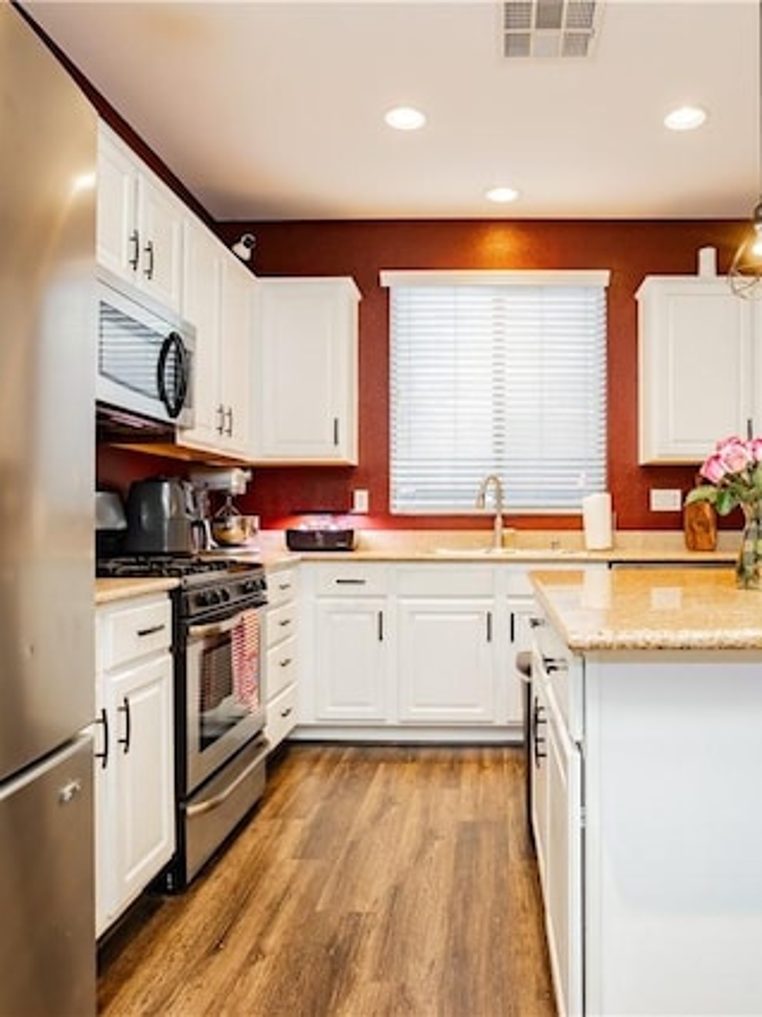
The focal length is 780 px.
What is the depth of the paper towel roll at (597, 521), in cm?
405.1
